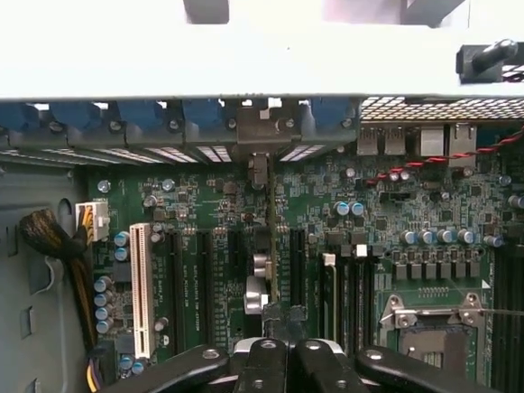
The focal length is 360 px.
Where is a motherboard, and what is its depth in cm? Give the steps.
Location: (374, 258)
Edge pixels: (93, 248), (496, 257)
Span in the image = sqrt((496 - 93)^2 + (257 - 248)^2) = 403 px
Actual span: about 27.6 cm
Depth = focal length * actual span / span in the image = 360 * 27.6 / 403 = 24.7 cm
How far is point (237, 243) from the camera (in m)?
0.233
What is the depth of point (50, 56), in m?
0.082
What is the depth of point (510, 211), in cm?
24.5
